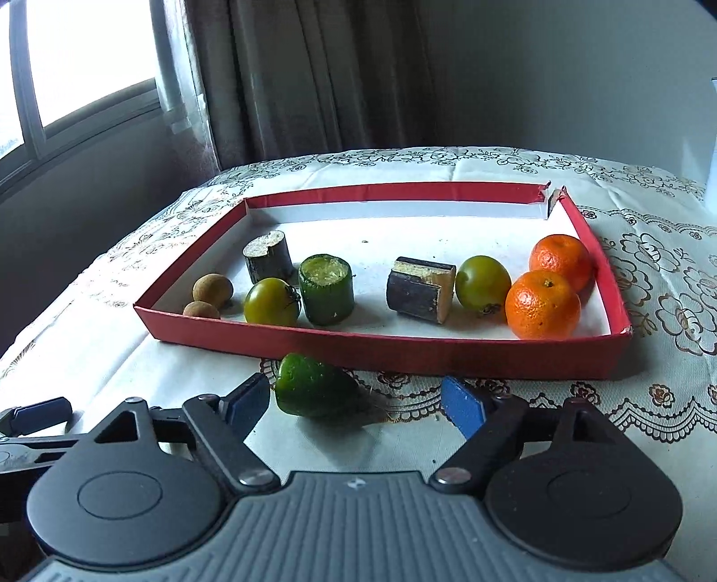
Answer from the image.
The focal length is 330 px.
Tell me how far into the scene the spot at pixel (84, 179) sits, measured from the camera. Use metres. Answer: 0.586 metres
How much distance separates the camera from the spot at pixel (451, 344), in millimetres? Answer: 143 millimetres
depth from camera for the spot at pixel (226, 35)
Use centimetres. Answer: 53.3 centimetres
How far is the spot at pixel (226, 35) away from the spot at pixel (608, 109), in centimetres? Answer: 107.3 centimetres
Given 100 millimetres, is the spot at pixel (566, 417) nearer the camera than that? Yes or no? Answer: Yes
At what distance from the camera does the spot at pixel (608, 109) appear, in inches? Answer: 26.9 inches
